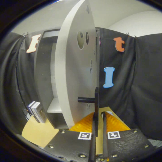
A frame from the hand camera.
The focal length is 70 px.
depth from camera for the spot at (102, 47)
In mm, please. That's 846mm.
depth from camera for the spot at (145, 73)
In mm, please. That's 731mm.
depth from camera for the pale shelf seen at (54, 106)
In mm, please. That's 509mm.
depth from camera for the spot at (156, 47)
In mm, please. That's 459mm.
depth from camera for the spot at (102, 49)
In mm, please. That's 853mm.
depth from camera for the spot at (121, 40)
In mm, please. That's 849mm.
